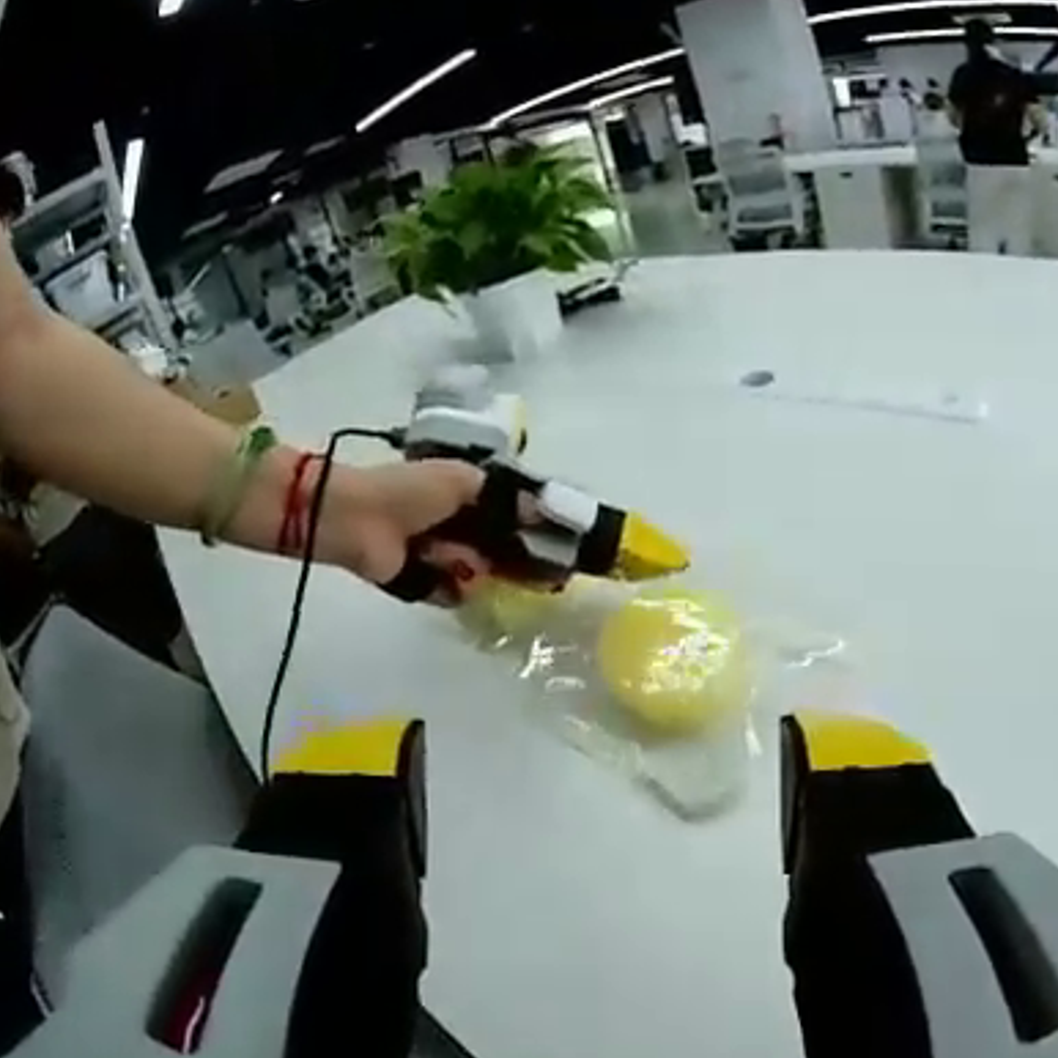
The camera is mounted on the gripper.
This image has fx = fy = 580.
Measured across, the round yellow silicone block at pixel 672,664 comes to 7.3 centimeters.
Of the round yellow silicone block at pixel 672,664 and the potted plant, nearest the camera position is the round yellow silicone block.
